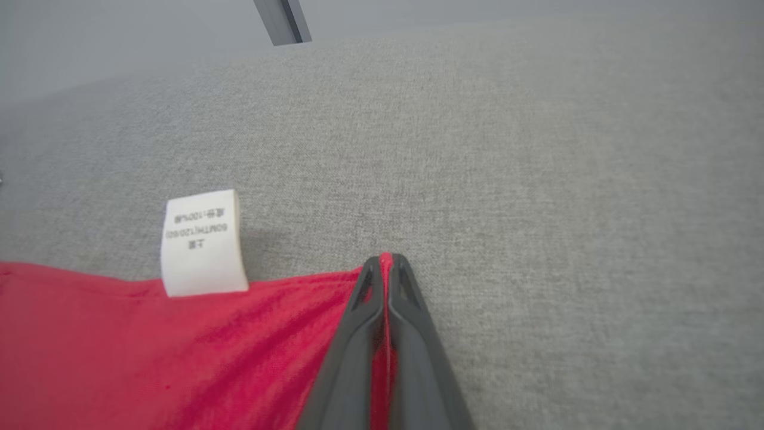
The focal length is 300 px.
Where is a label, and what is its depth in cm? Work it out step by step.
Position in the image: (203, 267)
Edge pixels: (194, 195), (206, 293)
Size in the image = √((206 - 194)² + (293 - 195)²) = 99 px
Real size ≈ 3.1 cm
Distance = focal length × real size / size in the image = 300 × 3.1 / 99 = 9.4 cm
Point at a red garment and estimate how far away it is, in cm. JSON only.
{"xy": [131, 359], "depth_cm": 8.7}
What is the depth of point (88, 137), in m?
0.180
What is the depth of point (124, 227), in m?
0.121
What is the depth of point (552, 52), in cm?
15.2
